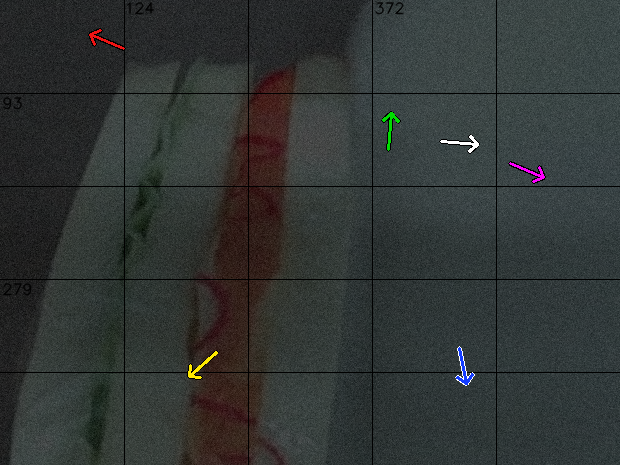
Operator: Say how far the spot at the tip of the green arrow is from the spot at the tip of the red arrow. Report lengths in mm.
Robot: 91 millimeters
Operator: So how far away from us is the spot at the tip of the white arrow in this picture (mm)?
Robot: 282 millimeters
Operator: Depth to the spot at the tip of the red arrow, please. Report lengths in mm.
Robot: 271 millimeters
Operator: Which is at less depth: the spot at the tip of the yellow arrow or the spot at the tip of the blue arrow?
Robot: the spot at the tip of the yellow arrow
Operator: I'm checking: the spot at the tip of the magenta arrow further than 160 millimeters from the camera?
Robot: yes
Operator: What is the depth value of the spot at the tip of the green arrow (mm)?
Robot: 279 millimeters
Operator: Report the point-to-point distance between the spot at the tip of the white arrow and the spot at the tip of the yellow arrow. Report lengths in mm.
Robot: 168 millimeters
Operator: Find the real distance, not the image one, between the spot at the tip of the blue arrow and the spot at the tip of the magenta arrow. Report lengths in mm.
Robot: 68 millimeters
